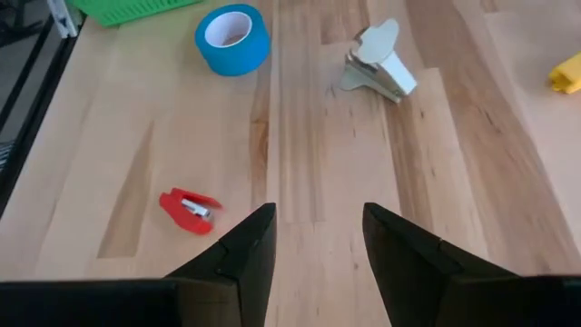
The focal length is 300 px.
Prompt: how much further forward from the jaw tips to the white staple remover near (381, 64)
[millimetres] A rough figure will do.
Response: 109

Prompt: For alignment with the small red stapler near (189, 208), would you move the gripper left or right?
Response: left

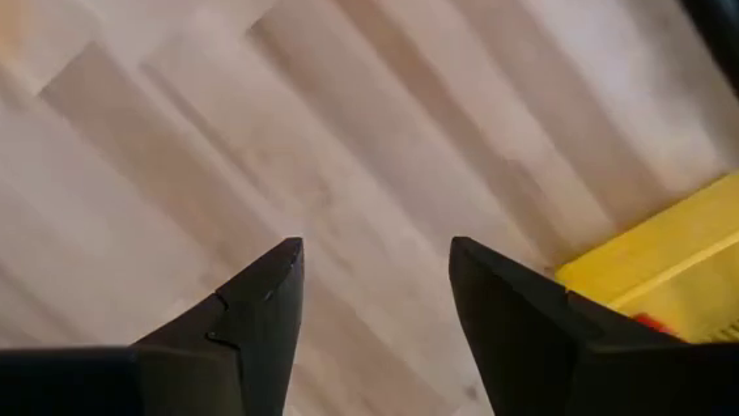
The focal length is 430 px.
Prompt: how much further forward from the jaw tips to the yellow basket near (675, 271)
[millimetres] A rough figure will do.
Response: 72

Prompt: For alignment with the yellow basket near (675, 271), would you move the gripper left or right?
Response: right

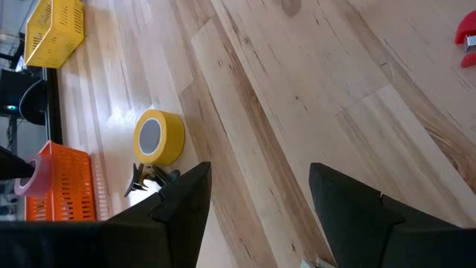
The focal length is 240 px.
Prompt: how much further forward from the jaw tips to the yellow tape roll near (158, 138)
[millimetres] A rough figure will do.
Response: 143

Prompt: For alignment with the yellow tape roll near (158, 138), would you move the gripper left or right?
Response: left

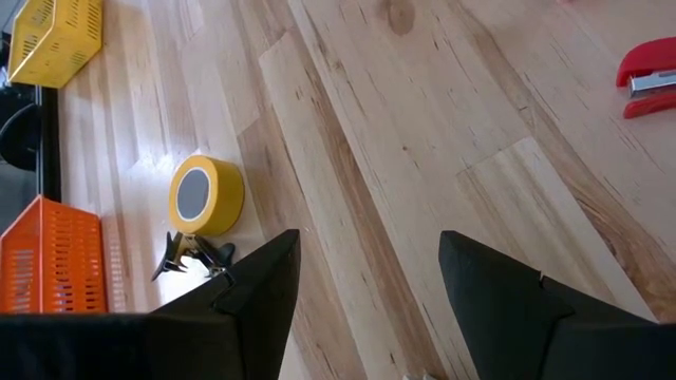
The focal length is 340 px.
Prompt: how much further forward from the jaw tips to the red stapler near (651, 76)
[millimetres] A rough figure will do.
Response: 43

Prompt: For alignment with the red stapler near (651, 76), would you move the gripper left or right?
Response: right

